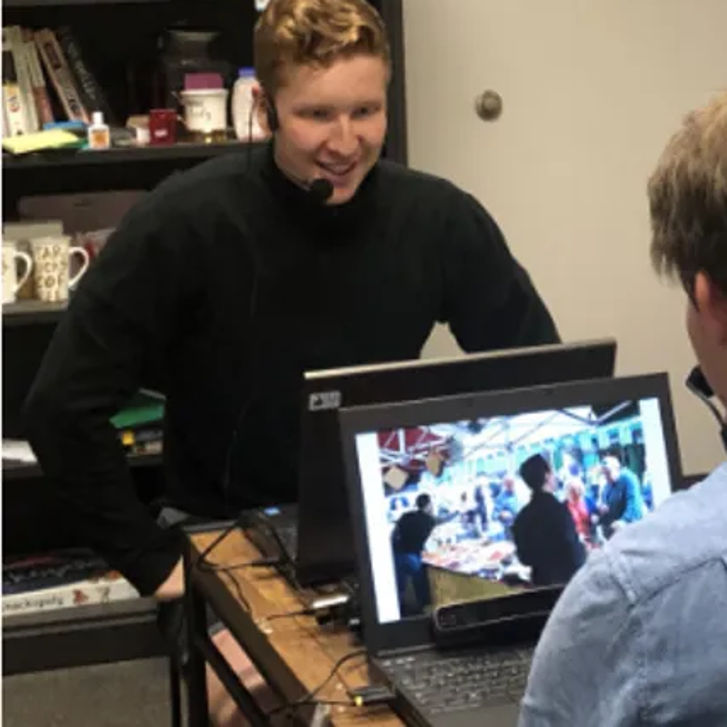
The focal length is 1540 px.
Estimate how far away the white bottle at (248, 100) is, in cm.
327.5
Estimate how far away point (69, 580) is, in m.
3.391
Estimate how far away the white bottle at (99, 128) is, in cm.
319.7
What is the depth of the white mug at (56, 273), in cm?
323.2
